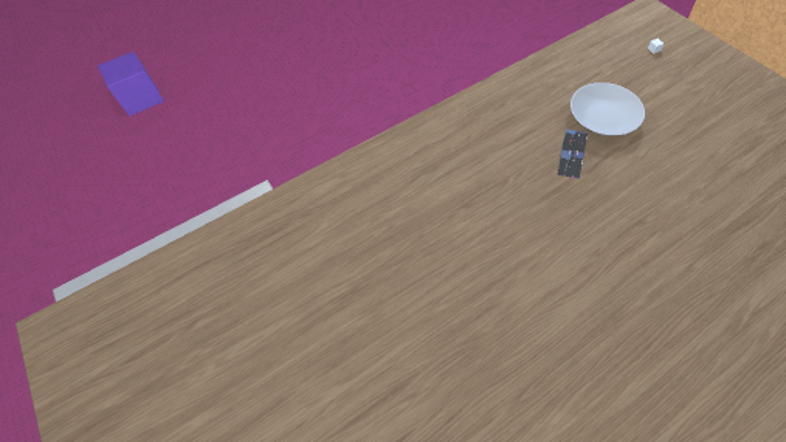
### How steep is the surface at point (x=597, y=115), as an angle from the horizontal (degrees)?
0 degrees

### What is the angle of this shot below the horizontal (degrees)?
58 degrees

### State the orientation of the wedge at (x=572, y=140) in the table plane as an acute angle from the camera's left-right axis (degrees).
72 degrees

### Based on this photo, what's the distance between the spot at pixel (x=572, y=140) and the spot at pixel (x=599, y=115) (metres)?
0.14 m

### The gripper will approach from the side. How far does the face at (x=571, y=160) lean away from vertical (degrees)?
65 degrees

